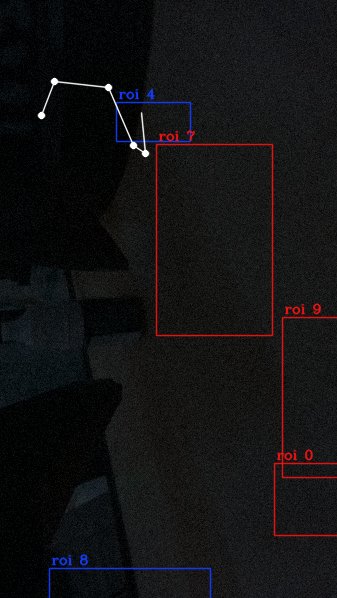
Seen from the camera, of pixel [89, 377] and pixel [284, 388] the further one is pixel [89, 377].
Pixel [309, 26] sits 4.8 centimetres from the camera.
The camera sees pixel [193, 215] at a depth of 8.0 centimetres.
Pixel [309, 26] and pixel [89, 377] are 18.6 centimetres apart.
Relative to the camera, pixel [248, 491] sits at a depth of 6.8 centimetres.
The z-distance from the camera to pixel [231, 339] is 7.0 centimetres.
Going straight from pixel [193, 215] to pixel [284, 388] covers 4.8 centimetres.
